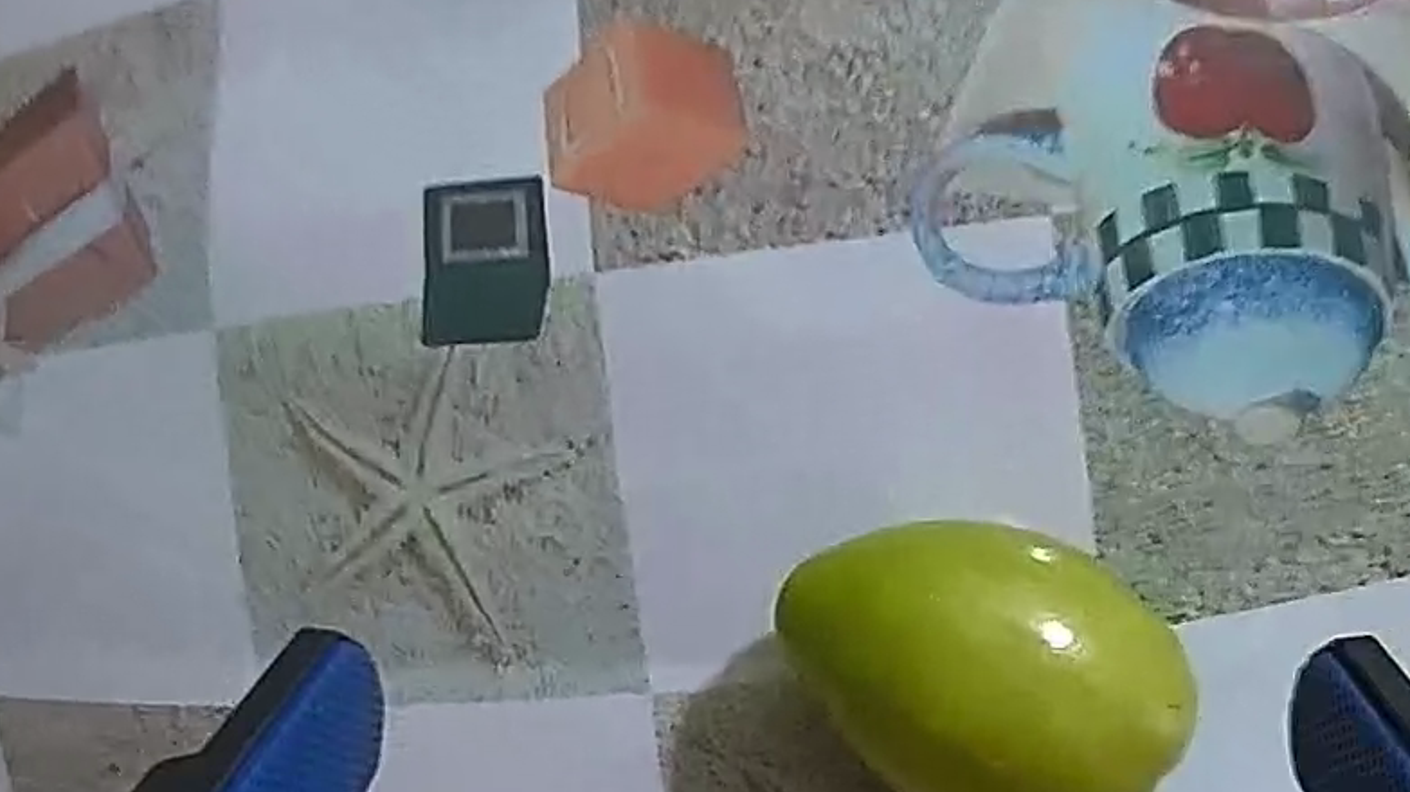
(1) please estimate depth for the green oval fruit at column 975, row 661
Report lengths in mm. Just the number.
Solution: 120
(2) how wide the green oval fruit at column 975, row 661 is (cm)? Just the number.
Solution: 3.6
